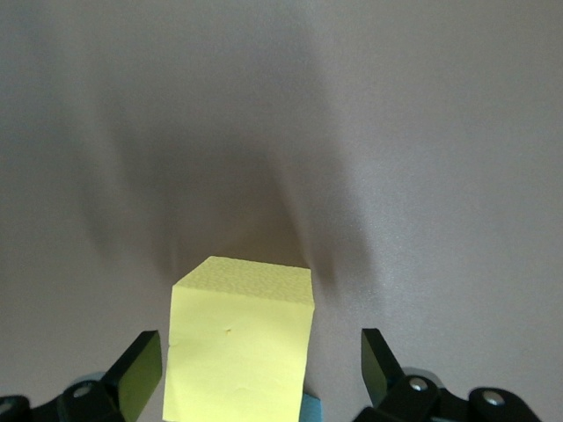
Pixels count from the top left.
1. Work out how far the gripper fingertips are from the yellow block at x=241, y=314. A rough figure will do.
approx. 0.03m
